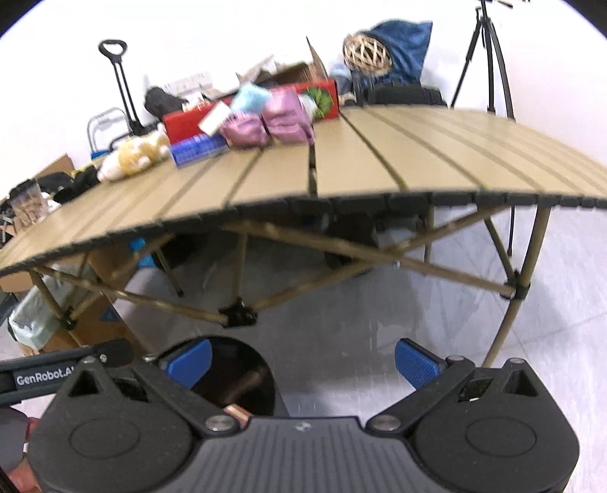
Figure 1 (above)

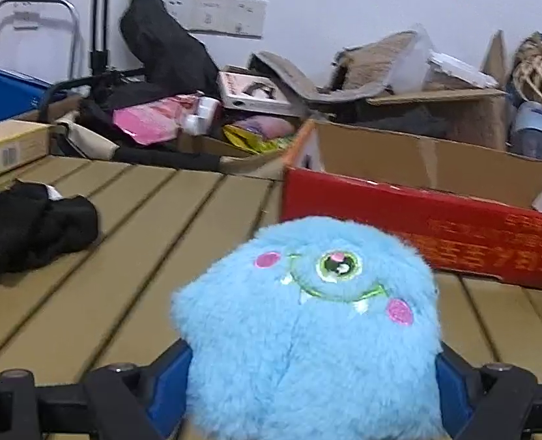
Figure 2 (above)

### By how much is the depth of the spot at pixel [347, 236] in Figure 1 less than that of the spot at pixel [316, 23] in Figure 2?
0.266 metres.

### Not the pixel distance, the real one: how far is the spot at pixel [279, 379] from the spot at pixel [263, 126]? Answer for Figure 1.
0.531 metres.

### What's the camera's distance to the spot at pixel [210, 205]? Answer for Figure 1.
0.186 metres.

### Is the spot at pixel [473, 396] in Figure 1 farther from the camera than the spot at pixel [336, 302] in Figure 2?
No.

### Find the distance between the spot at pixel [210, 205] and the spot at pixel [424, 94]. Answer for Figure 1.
0.851 metres.

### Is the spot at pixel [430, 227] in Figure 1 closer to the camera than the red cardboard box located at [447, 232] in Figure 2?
No.

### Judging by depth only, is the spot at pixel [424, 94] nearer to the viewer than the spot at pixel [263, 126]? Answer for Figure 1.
No.

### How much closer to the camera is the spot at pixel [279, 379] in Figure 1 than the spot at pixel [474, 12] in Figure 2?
0.362 metres.

